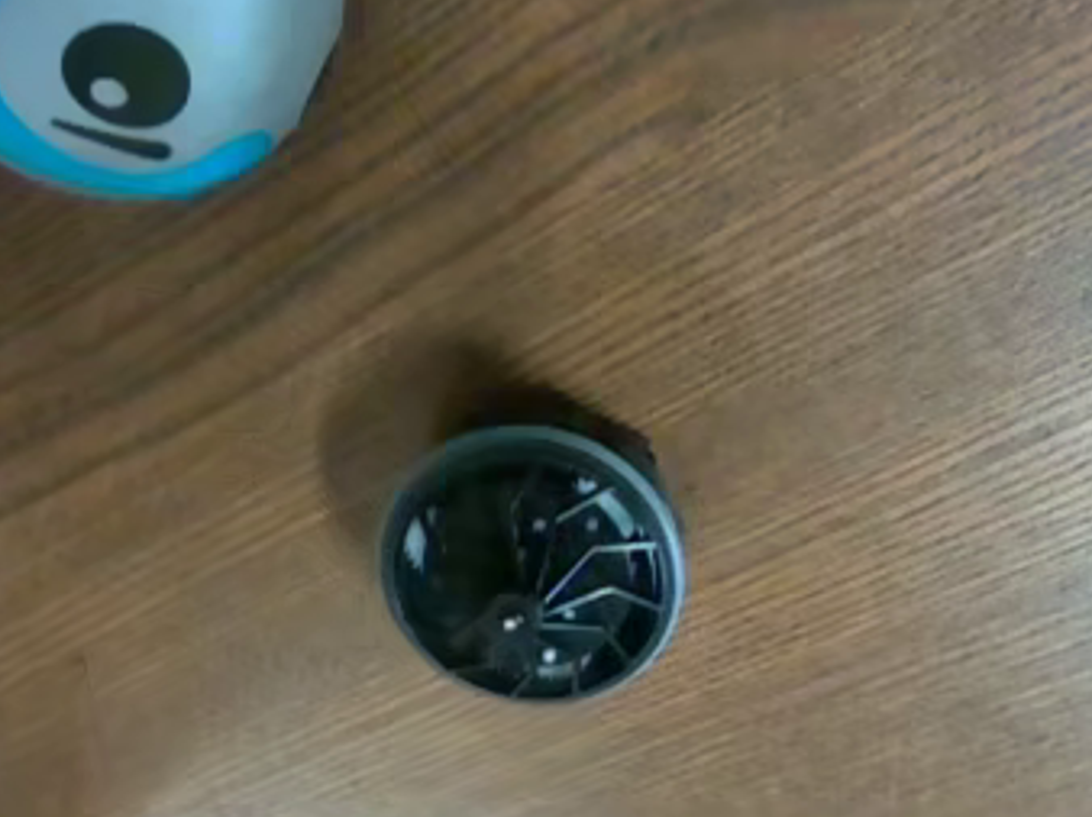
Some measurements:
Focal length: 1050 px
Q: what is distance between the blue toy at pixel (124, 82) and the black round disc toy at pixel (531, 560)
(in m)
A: ~0.089 m
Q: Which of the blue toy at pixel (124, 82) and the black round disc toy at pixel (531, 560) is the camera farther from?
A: That would be the black round disc toy.
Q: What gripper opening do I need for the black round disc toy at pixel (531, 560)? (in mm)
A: About 51 mm.
